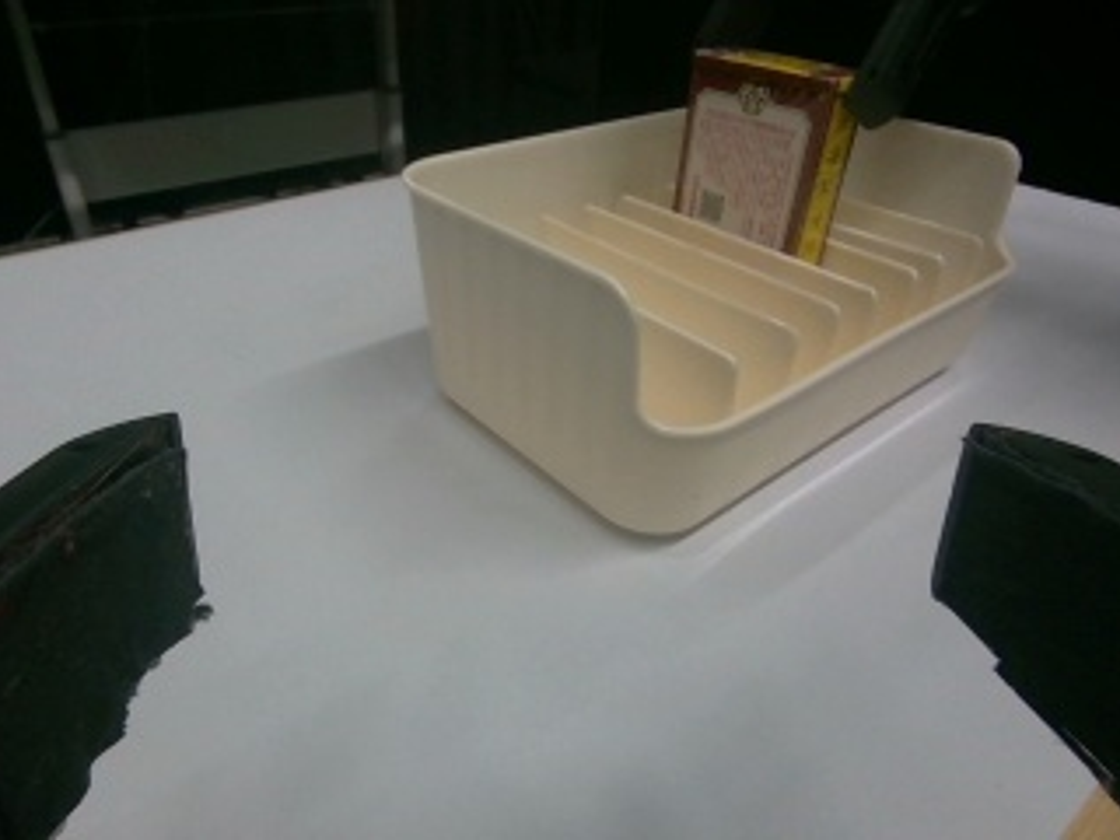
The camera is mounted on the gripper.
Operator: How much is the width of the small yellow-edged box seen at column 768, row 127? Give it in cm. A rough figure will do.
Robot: 6 cm wide.
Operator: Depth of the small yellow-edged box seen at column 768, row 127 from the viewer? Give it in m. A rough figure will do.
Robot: Around 0.29 m.
